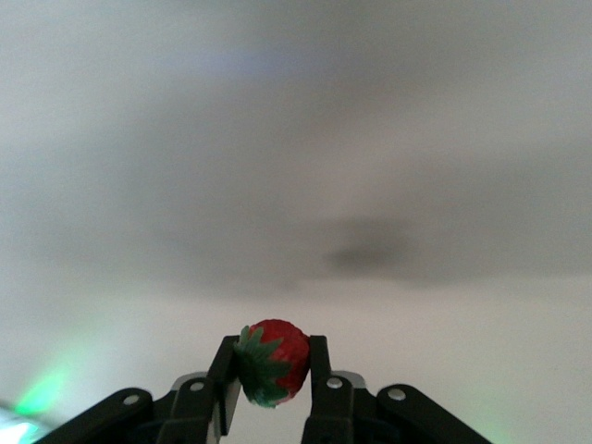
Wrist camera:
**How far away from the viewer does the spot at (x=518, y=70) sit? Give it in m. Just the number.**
0.112

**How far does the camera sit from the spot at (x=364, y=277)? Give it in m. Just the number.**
0.199

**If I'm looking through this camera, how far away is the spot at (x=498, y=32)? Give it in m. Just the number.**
0.106

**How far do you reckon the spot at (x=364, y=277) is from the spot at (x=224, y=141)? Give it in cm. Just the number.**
10.5

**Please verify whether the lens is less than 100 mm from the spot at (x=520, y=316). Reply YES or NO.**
NO

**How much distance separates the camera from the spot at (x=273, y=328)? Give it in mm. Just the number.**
135

